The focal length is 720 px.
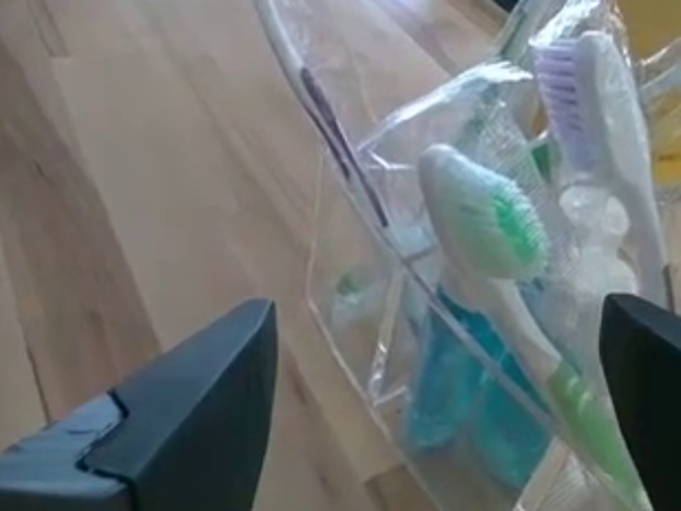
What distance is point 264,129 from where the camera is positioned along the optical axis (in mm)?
376

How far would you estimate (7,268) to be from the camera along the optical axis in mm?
292

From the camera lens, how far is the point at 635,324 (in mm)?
92

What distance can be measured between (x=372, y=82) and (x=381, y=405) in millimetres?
222

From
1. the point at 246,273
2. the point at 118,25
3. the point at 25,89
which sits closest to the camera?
the point at 246,273

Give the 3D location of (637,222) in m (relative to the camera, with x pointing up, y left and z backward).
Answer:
(0.007, -0.061, -0.143)

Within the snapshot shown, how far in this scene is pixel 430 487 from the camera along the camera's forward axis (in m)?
0.241

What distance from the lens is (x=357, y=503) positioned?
9.33 inches

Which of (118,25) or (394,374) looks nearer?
(394,374)

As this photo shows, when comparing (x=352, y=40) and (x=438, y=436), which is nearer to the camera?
(x=438, y=436)

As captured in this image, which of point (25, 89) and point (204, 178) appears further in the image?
point (25, 89)

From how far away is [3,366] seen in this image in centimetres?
26.1

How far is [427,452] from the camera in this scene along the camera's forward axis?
0.247 metres

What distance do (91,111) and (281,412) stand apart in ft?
0.661

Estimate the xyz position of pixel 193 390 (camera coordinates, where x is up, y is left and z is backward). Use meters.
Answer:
(-0.014, 0.015, -0.075)

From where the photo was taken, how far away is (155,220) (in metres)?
0.320

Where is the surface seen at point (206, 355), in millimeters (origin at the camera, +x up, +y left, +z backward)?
(-11, 15, -84)

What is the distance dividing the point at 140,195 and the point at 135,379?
26.5 centimetres

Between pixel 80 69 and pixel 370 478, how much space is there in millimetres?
280

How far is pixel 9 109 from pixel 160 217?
112 mm

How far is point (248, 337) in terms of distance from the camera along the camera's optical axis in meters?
0.089

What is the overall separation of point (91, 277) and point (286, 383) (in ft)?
0.304

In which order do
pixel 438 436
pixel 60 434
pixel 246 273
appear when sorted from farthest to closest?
pixel 246 273
pixel 438 436
pixel 60 434
